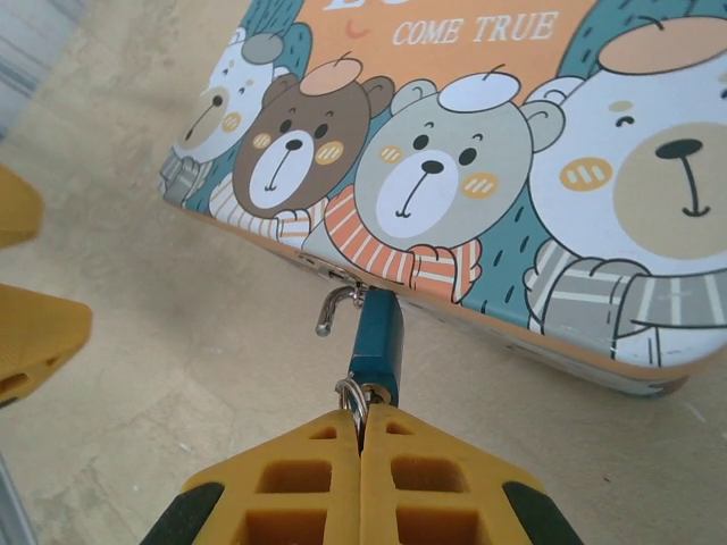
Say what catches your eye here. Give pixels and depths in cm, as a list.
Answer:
- tiny dark teal metal padlock [375,334]: 10.2 cm
- small pale grey metal key [354,396]: 9.1 cm

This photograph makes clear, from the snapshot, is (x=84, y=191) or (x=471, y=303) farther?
(x=84, y=191)

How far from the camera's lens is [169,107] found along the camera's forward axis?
338 millimetres

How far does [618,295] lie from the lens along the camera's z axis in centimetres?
7.8

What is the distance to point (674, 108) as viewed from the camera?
83 millimetres

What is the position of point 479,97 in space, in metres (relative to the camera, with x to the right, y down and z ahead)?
(0.028, -0.042, 0.107)

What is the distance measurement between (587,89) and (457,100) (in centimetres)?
3.0

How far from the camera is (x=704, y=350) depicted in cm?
7.0

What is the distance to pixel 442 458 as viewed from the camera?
7.2 cm

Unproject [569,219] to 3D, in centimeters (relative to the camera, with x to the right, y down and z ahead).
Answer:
(4.0, -1.0, 8.7)

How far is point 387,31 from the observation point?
13.0cm

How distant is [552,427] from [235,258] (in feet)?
0.57

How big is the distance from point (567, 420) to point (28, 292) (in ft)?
0.62

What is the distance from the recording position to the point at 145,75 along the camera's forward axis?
38.0 centimetres

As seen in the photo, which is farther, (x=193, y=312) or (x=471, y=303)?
(x=193, y=312)

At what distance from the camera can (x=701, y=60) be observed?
8.3 centimetres

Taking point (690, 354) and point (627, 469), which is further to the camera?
point (627, 469)

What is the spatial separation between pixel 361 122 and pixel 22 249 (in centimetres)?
40.1
